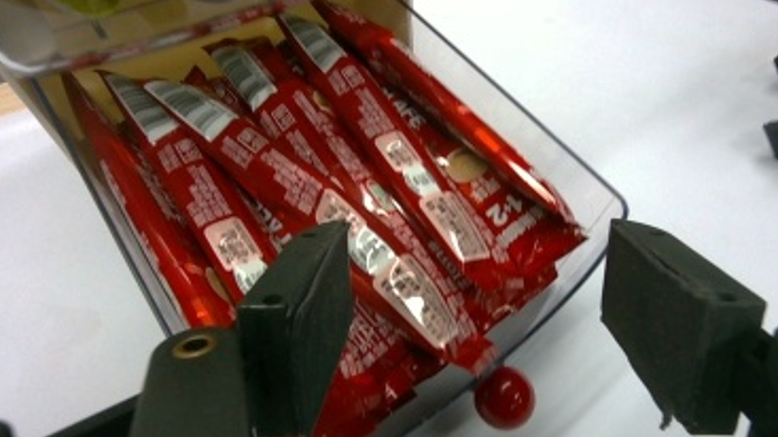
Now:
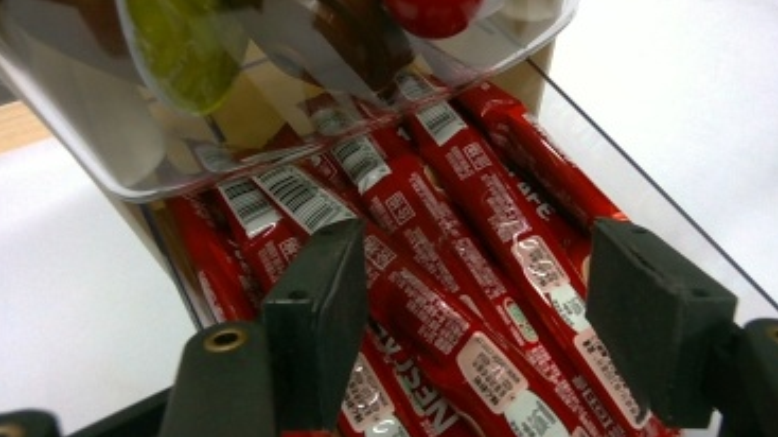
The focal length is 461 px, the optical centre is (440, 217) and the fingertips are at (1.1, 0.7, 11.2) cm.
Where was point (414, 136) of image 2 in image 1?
[305, 68]
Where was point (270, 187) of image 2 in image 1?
[166, 99]
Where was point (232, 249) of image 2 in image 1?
[134, 151]
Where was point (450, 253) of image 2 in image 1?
[323, 148]
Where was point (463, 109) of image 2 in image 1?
[343, 40]
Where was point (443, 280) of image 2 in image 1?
[314, 166]
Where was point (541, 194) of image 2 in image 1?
[414, 108]
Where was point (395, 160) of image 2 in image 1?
[281, 81]
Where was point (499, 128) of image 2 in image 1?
[374, 54]
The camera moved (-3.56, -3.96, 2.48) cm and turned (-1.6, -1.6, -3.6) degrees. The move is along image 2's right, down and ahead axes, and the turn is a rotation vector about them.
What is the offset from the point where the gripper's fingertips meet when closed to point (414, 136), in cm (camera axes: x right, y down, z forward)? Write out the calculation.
Match in image 1: (305, 68)
Lens distortion: small
Corrected for the turn = (305, 68) rotated by (1.6, 1.6, 3.6) degrees = (328, 47)
Shift in y = 47 - 136 = -89 px
Pixels from centre = 47 - 217 = -170 px
Depth = (focal length * move down - pixels from centre * move ahead) / shift = (461 * (-3.96) - (-170) * 2.48) / (-89) = (-1825.56 - (-421.6)) / (-89) = -1403.96 / (-89) = 15.8 cm
Right of the camera = (x - centre x) * depth / focal length = (414 - 440) * 15.8 / 461 = -0.9 cm
Down from the camera = (y - centre y) * depth / focal length = (136 - 217) * 15.8 / 461 = -2.8 cm
From the fingertips = (right, down, depth) - fingertips = (-0.9, -2.8, 15.8) - (1.1, 0.7, 11.2) = (-2.0, -3.5, 4.6) cm
Between the fingers? no
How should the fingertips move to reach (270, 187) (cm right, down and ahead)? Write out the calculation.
Match in image 1: (166, 99)
Lens distortion: small
Corrected for the turn = (166, 99) rotated by (1.6, 1.6, 3.6) degrees = (189, 71)
Shift in y = 71 - 187 = -116 px
Pixels from centre = 71 - 217 = -146 px
Depth = (focal length * move down - pixels from centre * move ahead) / shift = (461 * (-3.96) - (-146) * 2.48) / (-116) = (-1825.56 - (-362.08)) / (-116) = -1463.48 / (-116) = 12.6 cm
Right of the camera = (x - centre x) * depth / focal length = (270 - 440) * 12.6 / 461 = -4.6 cm
Down from the camera = (y - centre y) * depth / focal length = (187 - 217) * 12.6 / 461 = -0.8 cm
From the fingertips = (right, down, depth) - fingertips = (-4.6, -0.8, 12.6) - (1.1, 0.7, 11.2) = (-5.7, -1.5, 1.4) cm
Between the fingers? no
